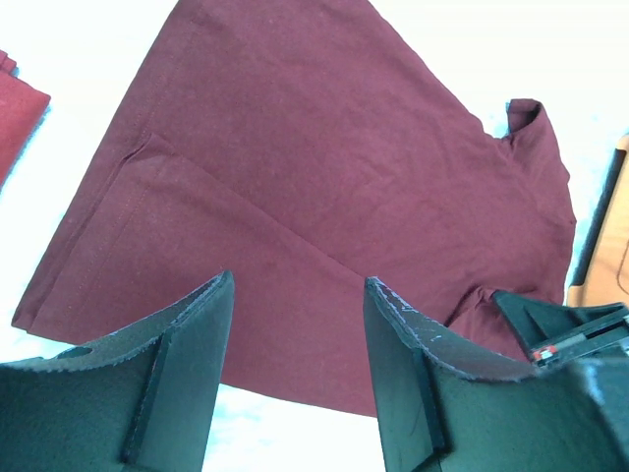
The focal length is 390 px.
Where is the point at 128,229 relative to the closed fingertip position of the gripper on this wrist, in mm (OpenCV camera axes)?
(-116, -24, 103)

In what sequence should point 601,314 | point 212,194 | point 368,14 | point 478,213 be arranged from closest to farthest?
point 212,194 < point 368,14 < point 601,314 < point 478,213

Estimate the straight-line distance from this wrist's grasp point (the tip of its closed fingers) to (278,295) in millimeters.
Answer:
178

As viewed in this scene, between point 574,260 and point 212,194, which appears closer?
point 212,194

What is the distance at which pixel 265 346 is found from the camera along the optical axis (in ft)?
1.065

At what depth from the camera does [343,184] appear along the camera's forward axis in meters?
0.341

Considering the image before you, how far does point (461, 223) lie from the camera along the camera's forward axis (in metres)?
0.435

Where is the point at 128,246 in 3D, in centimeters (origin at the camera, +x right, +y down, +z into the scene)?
(-12.3, 0.5, 25.4)

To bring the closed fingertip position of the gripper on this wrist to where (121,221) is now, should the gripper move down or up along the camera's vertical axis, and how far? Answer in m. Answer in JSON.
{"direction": "up", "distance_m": 0.029}

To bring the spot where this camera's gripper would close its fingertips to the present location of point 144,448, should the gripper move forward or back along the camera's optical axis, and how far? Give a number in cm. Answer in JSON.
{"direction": "back", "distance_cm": 7.5}

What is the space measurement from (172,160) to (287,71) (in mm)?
115

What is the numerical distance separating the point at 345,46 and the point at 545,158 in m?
0.308

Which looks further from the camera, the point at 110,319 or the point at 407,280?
the point at 407,280

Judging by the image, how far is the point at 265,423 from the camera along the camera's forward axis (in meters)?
0.337

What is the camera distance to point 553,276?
0.566 meters

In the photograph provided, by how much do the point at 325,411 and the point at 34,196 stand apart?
300 millimetres

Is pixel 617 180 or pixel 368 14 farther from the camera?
pixel 617 180

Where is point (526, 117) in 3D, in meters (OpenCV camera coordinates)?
(0.247, -0.140, 0.442)

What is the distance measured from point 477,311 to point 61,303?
0.434m

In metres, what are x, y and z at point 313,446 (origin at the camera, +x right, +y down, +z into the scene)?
(0.000, 0.201, 0.370)

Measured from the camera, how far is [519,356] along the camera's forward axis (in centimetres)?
51.7

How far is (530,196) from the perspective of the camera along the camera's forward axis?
0.504 meters

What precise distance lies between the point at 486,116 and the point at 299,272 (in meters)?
0.287

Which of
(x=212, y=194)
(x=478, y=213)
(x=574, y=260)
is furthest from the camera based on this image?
(x=574, y=260)

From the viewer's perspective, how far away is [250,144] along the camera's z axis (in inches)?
11.44

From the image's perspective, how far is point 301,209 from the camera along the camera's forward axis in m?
0.322

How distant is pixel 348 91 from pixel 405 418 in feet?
0.979
